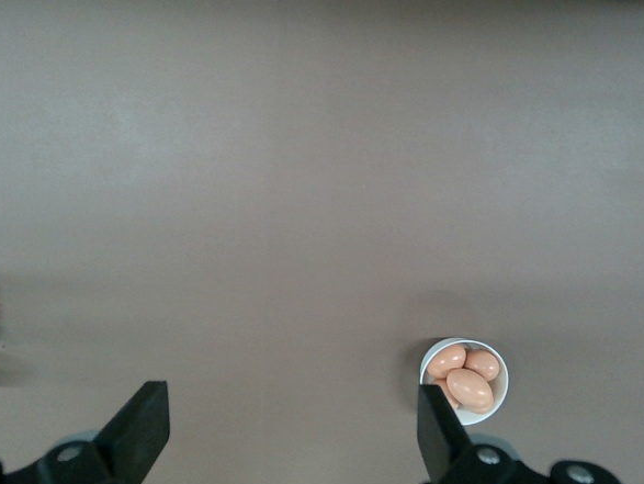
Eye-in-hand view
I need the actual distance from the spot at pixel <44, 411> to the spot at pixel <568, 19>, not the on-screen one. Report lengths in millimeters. Approximately 904 mm
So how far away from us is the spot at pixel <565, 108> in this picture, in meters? Approximately 0.57 m
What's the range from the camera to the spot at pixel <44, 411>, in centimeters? Approximately 61 cm
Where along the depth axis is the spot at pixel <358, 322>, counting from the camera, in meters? Approximately 0.60 m
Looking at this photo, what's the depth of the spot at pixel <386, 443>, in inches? Approximately 24 in
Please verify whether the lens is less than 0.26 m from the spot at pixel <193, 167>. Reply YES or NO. NO
